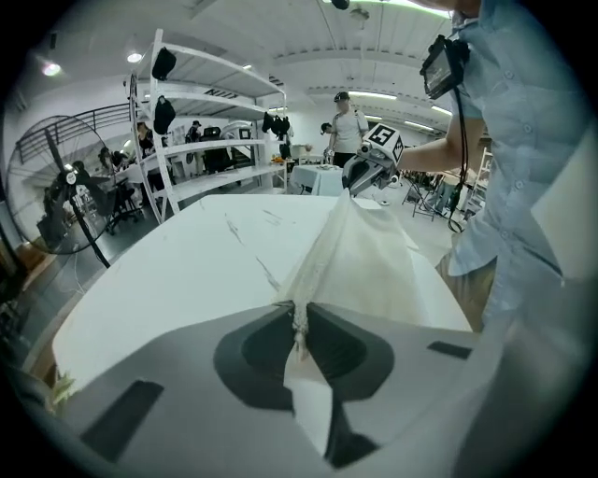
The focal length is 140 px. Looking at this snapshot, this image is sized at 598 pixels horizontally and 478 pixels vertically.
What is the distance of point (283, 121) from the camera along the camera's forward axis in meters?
1.810

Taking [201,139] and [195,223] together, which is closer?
[195,223]

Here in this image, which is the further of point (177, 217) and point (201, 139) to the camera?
point (201, 139)

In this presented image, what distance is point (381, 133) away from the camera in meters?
0.263

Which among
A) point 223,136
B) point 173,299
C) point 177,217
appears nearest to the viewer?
point 173,299

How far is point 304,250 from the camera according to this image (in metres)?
0.254

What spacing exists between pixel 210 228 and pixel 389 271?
0.385 meters

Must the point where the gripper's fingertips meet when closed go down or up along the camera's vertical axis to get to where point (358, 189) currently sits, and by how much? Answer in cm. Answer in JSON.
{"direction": "up", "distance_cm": 16.4}

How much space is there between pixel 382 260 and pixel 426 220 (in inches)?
112.33

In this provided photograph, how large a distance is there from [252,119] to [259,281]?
8.943 ft

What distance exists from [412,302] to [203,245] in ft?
1.236

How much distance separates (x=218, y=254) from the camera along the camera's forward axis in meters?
0.242

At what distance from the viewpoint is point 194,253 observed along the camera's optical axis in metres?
0.239

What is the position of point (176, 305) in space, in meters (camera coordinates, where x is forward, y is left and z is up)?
(0.147, 0.169, -0.096)

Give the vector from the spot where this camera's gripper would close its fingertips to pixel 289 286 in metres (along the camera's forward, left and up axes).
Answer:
(0.077, 0.021, -0.015)

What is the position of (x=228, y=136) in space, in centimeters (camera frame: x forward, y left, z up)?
(137.8, 83.5, 119.2)

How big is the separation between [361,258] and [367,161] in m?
0.253

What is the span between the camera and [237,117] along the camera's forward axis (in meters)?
1.579

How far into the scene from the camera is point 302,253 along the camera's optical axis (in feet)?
0.816

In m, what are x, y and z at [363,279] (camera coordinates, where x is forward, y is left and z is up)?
(0.176, -0.087, -0.058)

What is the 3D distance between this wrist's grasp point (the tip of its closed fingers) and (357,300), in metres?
0.080

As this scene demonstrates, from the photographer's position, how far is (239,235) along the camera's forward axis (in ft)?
0.960

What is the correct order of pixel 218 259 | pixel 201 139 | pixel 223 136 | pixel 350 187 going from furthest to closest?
pixel 201 139, pixel 223 136, pixel 350 187, pixel 218 259

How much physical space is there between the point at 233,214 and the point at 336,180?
1.557 meters

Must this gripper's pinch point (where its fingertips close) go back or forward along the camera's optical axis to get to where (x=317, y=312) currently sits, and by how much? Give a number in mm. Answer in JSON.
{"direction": "back", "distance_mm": 20}

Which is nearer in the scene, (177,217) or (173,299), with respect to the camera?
(173,299)

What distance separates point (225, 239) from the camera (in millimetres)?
281
